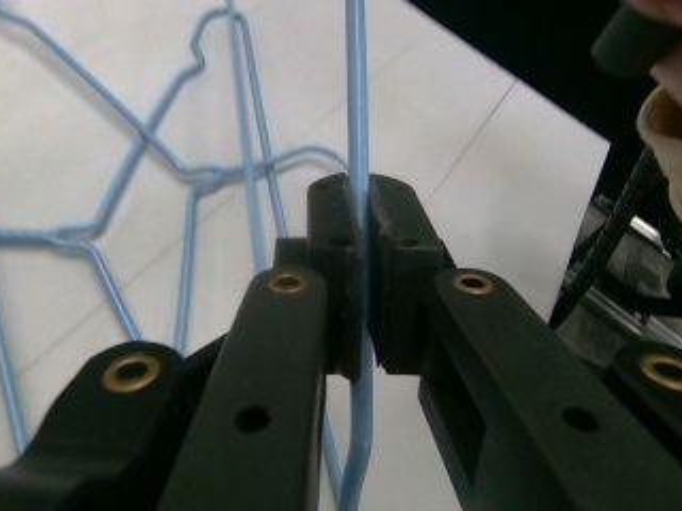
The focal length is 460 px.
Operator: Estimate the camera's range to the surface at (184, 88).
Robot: The surface at (184, 88) sits about 0.286 m away.
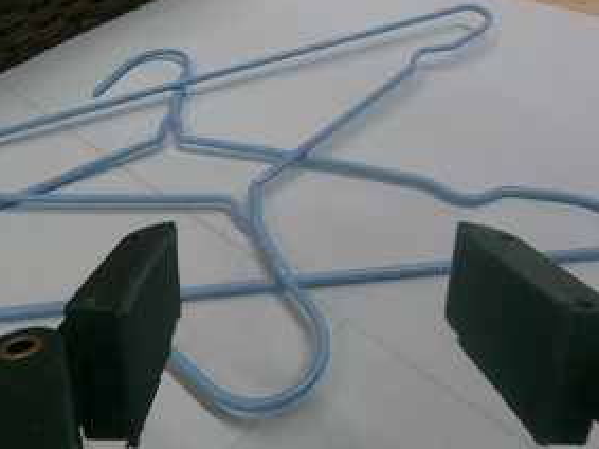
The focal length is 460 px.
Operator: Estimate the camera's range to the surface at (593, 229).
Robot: The surface at (593, 229) sits about 0.203 m away.
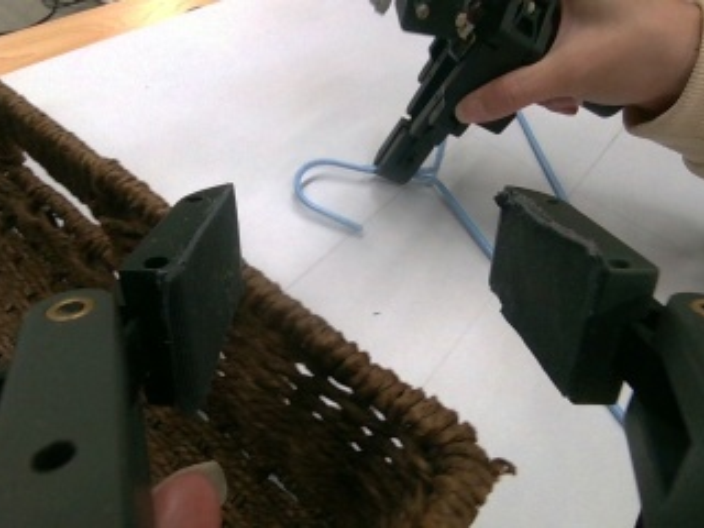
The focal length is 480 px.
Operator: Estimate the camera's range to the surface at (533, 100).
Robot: The surface at (533, 100) sits about 0.250 m away.
